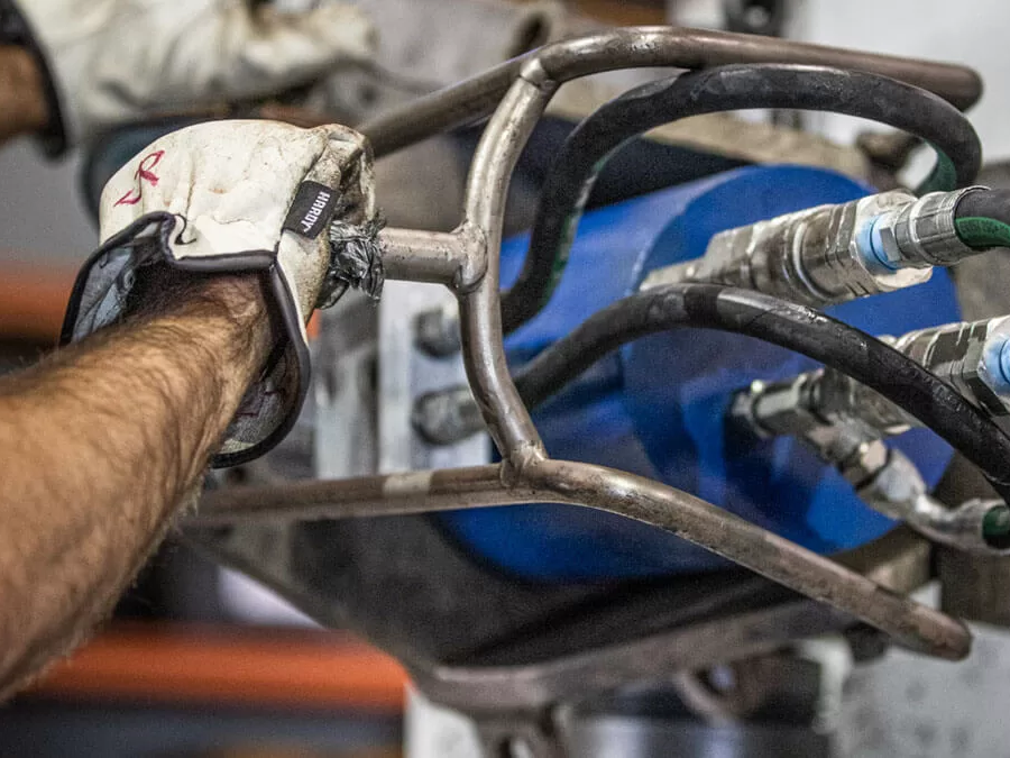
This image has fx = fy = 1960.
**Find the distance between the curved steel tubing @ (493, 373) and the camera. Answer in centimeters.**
about 80.8 centimeters

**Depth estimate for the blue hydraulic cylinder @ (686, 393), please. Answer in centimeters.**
about 91.7 centimeters

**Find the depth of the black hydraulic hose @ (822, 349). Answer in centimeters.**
about 80.5 centimeters

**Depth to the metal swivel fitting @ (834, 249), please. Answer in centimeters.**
about 81.7 centimeters

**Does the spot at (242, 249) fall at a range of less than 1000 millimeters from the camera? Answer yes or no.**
yes

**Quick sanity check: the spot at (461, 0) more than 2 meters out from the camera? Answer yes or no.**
no

